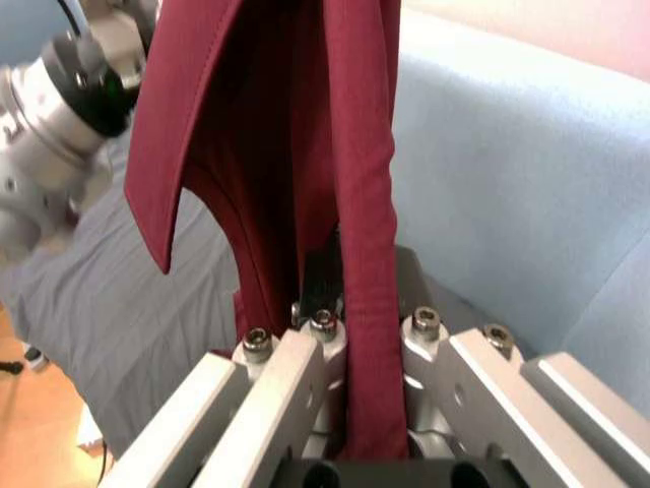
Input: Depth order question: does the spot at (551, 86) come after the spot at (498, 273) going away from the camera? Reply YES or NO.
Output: NO
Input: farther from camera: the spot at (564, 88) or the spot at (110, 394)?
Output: Comparing how far the spot at (564, 88) and the spot at (110, 394) are from the camera, the farther is the spot at (110, 394).
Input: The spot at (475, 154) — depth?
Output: Seen from the camera, the spot at (475, 154) lies at a depth of 0.574 metres.
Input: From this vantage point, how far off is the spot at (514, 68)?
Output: The depth of the spot at (514, 68) is 0.534 metres.
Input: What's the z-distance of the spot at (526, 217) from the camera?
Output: The depth at the spot at (526, 217) is 0.563 metres.
